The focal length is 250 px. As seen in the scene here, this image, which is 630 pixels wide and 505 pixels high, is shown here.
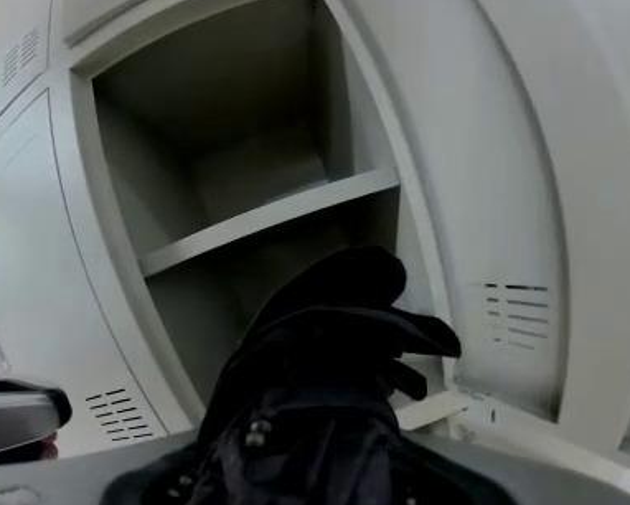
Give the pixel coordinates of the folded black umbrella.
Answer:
(314, 453)

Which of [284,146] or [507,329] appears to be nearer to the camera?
[507,329]

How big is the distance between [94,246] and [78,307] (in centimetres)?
6.3

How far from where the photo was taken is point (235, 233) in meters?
0.24

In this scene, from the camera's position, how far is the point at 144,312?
7.50 inches

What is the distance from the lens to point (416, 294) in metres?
0.28

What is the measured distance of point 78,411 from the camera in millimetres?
172

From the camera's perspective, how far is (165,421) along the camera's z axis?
0.18 meters

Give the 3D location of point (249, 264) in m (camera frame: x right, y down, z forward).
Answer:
(-0.151, 0.026, 0.568)

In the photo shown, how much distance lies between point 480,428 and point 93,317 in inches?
15.30

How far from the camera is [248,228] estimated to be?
237 mm

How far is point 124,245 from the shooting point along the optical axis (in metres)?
0.19

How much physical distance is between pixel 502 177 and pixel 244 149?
1.834 ft

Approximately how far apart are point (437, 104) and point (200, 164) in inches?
21.84

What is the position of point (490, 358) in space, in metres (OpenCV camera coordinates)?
(0.148, 0.081, 0.172)

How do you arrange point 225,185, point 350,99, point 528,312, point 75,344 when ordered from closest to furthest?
1. point 528,312
2. point 75,344
3. point 350,99
4. point 225,185

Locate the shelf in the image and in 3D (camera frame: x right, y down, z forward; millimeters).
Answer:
[269,213], at (-43, -38, 239)

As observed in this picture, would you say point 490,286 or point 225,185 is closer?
point 490,286

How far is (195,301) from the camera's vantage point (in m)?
0.33
